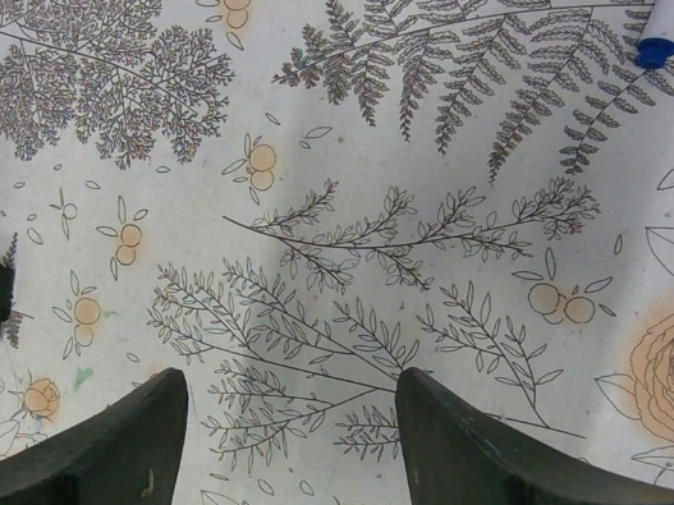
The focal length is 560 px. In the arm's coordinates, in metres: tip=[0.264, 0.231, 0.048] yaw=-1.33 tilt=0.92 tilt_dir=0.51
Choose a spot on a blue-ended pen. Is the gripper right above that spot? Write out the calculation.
Blue-ended pen: pixel (661, 50)
Going straight down, the gripper lands at: (333, 366)
Offset right in the image ≈ 0.095 m
Offset up in the image ≈ 0.090 m
Image right, in the arm's axes = (cos(yaw), sin(yaw)) = (cos(-1.33), sin(-1.33)) = (0.238, -0.971)
Image up, in the arm's axes = (-sin(yaw), cos(yaw)) = (0.971, 0.238)
Move = offset right × image right + offset up × image up = 0.095 × (0.238, -0.971) + 0.090 × (0.971, 0.238) = (0.110, -0.071) m
Target = tip + move = (0.264, 0.231) + (0.110, -0.071) = (0.374, 0.160) m
Length of the move = √(0.110² + (-0.071)²) = 0.131 m
Lined up (within 0.02 m)? 0.131 ≥ 0.02, so no
